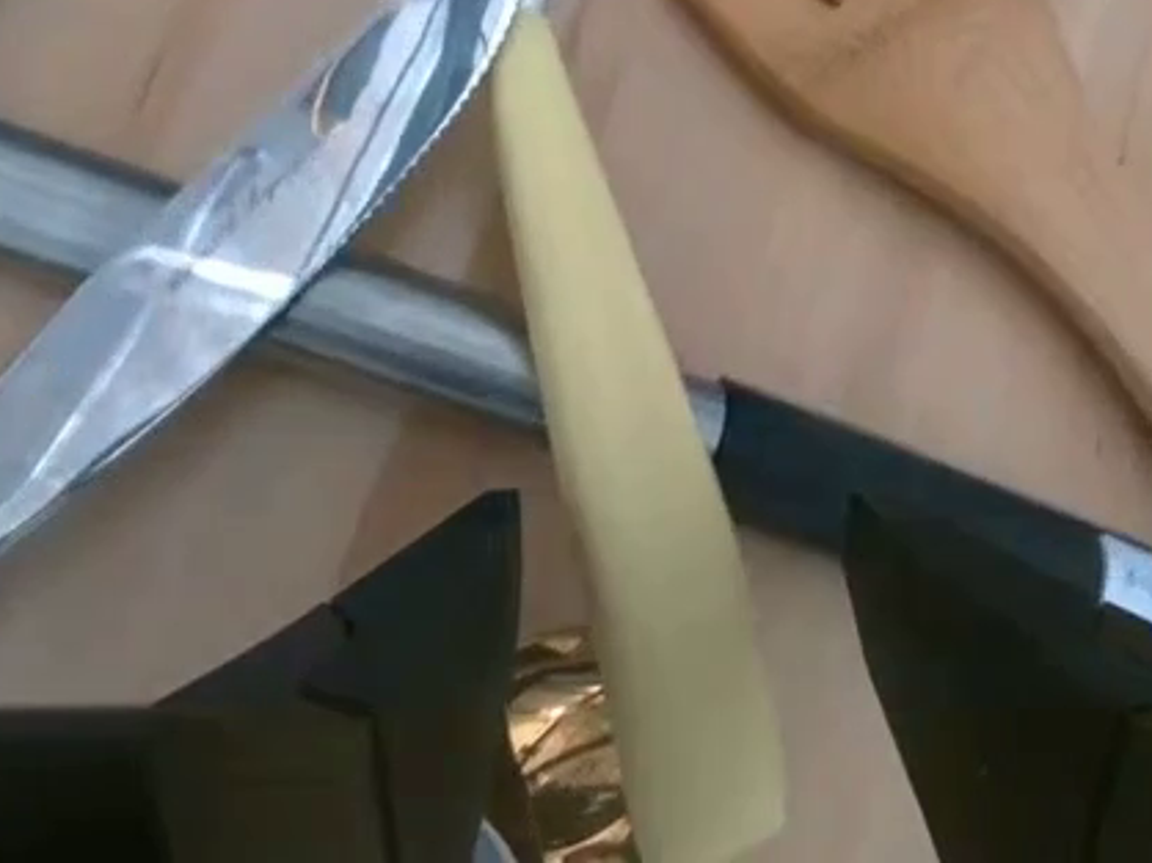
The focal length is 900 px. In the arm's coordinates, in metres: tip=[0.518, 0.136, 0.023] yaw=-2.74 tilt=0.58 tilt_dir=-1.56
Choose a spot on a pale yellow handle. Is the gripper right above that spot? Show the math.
Pale yellow handle: at (621, 533)
Going straight down, the gripper lands at: (698, 523)
Error right in the picture: about -0.010 m
Error up in the picture: about -0.001 m
Picture right, in the arm's axes = (cos(yaw), sin(yaw)) = (cos(-2.74), sin(-2.74)) = (-0.920, -0.391)
Picture up, in the arm's axes = (-sin(yaw), cos(yaw)) = (0.391, -0.920)
Move = error right * picture right + error up * picture up = -0.010 * (-0.920, -0.391) + (-0.001) * (0.391, -0.920) = (0.009, 0.005) m
New position = tip + move = (0.518, 0.136) + (0.009, 0.005) = (0.527, 0.141) m
Length of the move = sqrt(0.009^2 + 0.005^2) = 0.010 m
Lined up (within 0.02 m)? 0.010 < 0.02, so yes
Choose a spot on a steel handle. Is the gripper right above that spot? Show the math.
Steel handle: at (403, 343)
Going straight down, the gripper lands at: (698, 523)
Error right in the picture: about -0.036 m
Error up in the picture: about 0.024 m
Picture right, in the arm's axes = (cos(yaw), sin(yaw)) = (cos(-2.74), sin(-2.74)) = (-0.920, -0.391)
Picture up, in the arm's axes = (-sin(yaw), cos(yaw)) = (0.391, -0.920)
Move = error right * picture right + error up * picture up = -0.036 * (-0.920, -0.391) + 0.024 * (0.391, -0.920) = (0.043, -0.008) m
New position = tip + move = (0.518, 0.136) + (0.043, -0.008) = (0.561, 0.128) m
Length of the move = sqrt(0.043^2 + (-0.008)^2) = 0.044 m
Lined up (within 0.02 m)? 0.044 >= 0.02, so no
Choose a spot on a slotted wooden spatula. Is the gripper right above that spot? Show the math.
Slotted wooden spatula: at (1062, 199)
Going straight down, the gripper lands at: (698, 523)
Error right in the picture: about 0.075 m
Error up in the picture: about 0.056 m
Picture right, in the arm's axes = (cos(yaw), sin(yaw)) = (cos(-2.74), sin(-2.74)) = (-0.920, -0.391)
Picture up, in the arm's axes = (-sin(yaw), cos(yaw)) = (0.391, -0.920)
Move = error right * picture right + error up * picture up = 0.075 * (-0.920, -0.391) + 0.056 * (0.391, -0.920) = (-0.047, -0.081) m
New position = tip + move = (0.518, 0.136) + (-0.047, -0.081) = (0.471, 0.055) m
Length of the move = sqrt((-0.047)^2 + (-0.081)^2) = 0.094 m
Lined up (within 0.02 m)? 0.094 >= 0.02, so no
